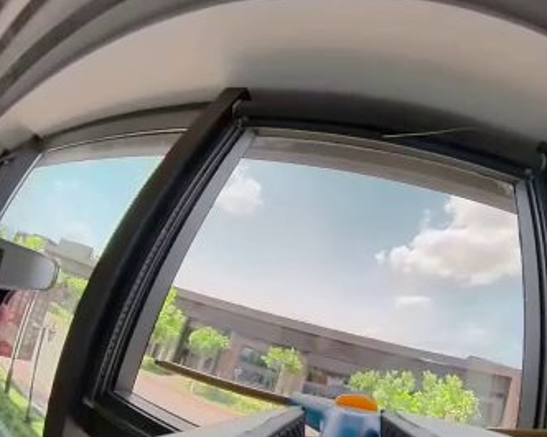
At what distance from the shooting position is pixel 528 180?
0.413 metres

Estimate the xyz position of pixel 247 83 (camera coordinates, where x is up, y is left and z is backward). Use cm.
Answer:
(40.9, 8.9, -76.9)

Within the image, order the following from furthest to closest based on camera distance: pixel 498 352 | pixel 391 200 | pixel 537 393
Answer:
pixel 391 200 → pixel 498 352 → pixel 537 393

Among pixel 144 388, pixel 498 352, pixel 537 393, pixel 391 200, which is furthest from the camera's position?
pixel 391 200

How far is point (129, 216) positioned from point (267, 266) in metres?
0.333

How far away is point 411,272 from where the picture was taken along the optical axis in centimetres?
49.9

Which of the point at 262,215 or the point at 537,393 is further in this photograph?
the point at 262,215

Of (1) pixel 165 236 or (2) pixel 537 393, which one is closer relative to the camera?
(2) pixel 537 393

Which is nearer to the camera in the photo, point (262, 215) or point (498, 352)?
point (498, 352)

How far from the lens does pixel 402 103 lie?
0.601m

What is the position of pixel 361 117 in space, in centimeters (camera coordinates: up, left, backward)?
(25.6, -20.2, -59.1)

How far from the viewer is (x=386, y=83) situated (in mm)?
586

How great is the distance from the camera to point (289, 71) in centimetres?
68.6

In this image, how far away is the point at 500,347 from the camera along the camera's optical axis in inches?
13.22

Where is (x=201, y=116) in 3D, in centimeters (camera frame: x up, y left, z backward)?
(29.0, 20.6, -73.1)

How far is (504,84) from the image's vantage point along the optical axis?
41.6 centimetres

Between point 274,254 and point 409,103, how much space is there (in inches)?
20.88

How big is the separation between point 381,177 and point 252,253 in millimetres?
410

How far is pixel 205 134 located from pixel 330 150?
350mm

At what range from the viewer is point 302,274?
566 mm

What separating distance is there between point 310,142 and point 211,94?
376 mm

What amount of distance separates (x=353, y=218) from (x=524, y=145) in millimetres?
534

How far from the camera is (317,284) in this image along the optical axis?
543 mm
